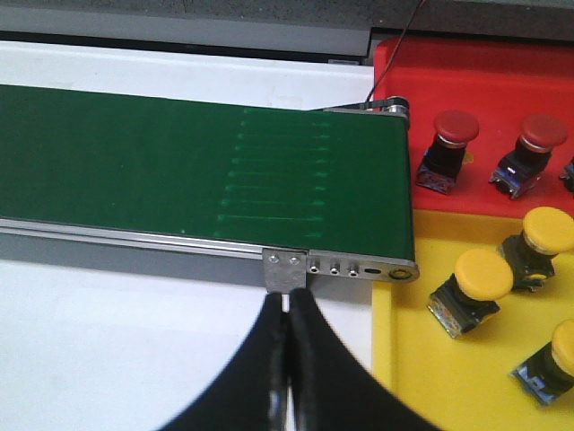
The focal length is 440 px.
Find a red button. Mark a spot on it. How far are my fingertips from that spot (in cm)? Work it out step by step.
Where the fingertips would meet: at (292, 325), depth ≈ 11.7 cm
Red button: at (457, 126), depth ≈ 37.7 cm
Forward = object depth - fingertip depth = 37.7 - 11.7 = 26.0 cm
Right of the fingertips ≈ 14.3 cm
Down from the fingertips ≈ -10.0 cm
Distance = √(forward² + right² + down²) = √(26.0² + 14.3² + (-10.0)²) = 31.3 cm
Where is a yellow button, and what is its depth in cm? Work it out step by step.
Location: (482, 273)
Opposite edges: (455, 274), (512, 274)
Size in pixels = 512 - 455 = 57 px
Physical size ≈ 3.7 cm
Depth = focal length × physical size / size in pixels = 440 × 3.7 / 57 = 28.6 cm
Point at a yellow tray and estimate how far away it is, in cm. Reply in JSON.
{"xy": [455, 382], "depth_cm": 32.5}
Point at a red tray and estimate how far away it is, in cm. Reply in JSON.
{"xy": [499, 81], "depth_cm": 52.5}
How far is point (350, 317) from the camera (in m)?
0.36
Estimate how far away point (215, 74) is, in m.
0.55
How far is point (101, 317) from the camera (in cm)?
36.5
